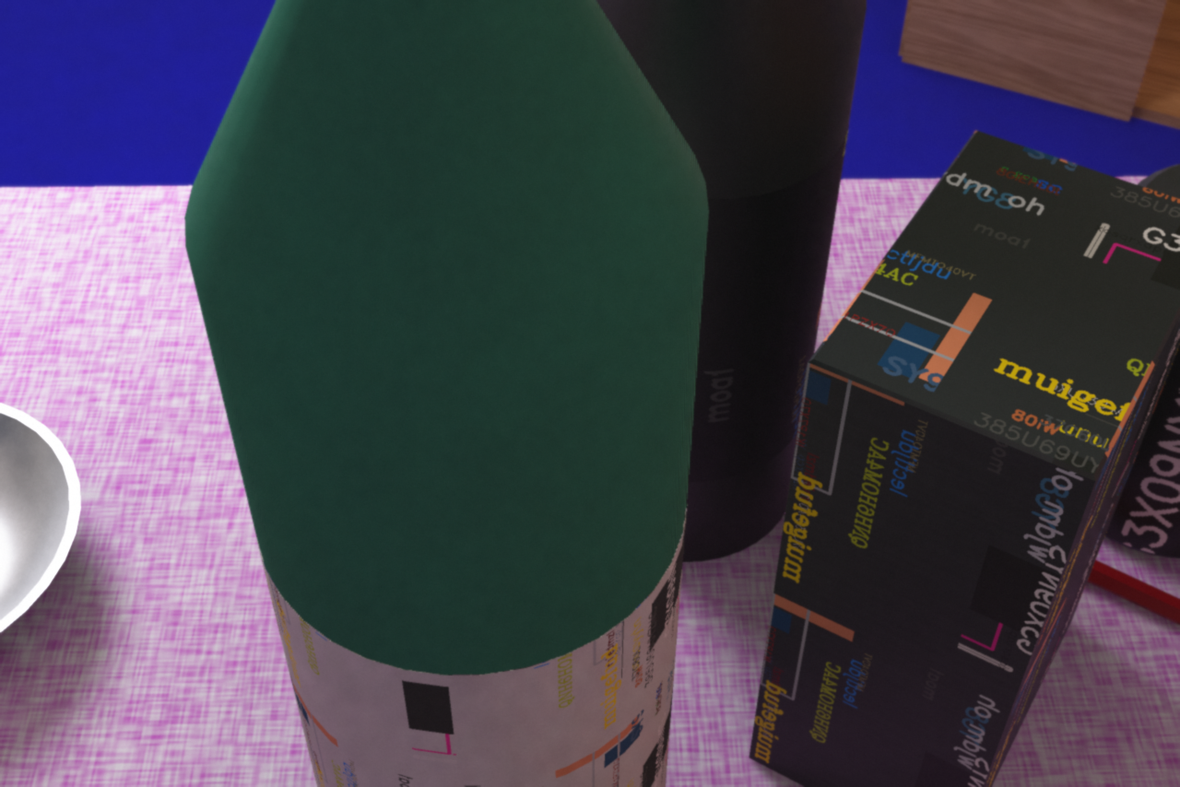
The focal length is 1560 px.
dist the box near (x=962, y=468) to the spot at pixel (x=823, y=239)?
A) 24.3 cm B) 11.5 cm
-> B
20 cm — is the box near (x=962, y=468) closer than that to the camera?
A) Yes B) No
-> B
Which object lies further away from the lens, the spot at pixel (x=1036, y=249) or the spot at pixel (x=297, y=287)?
A) the spot at pixel (x=297, y=287) B) the spot at pixel (x=1036, y=249)
-> B
Can you measure the spot at pixel (x=787, y=272) to the spot at pixel (x=1040, y=705)?
A) 7.3 cm B) 3.4 cm C) 33.5 cm D) 15.6 cm
-> D
What's the 3D distance the spot at pixel (x=297, y=287) to the spot at pixel (x=952, y=779)?
A) 40.4 cm B) 107.9 cm C) 66.0 cm D) 24.7 cm
-> D
What margin of depth does the spot at pixel (x=1040, y=705) have over the spot at pixel (x=952, y=779)?
A) 6.2 cm B) 22.6 cm C) 11.8 cm D) 3.2 cm
-> A
What's the camera's distance to the spot at pixel (x=1052, y=765)?
A) 85.8 cm B) 162.6 cm C) 45.2 cm
-> C
Checking: how far is the spot at pixel (x=823, y=239) from my camera right now?
A) 65.8 cm B) 42.7 cm
-> B
